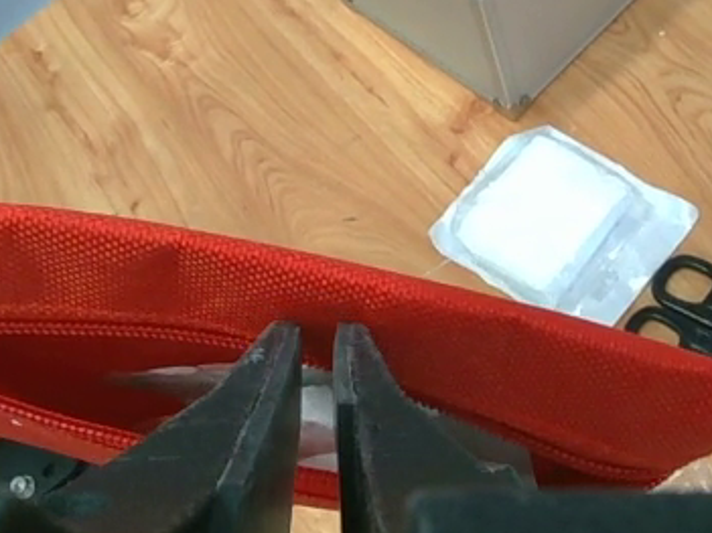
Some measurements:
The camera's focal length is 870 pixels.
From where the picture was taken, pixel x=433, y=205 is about 50 cm away.
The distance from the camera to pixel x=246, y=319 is 15 cm.
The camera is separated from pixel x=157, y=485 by 8 cm.
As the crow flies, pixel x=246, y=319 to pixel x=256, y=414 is 5 cm.
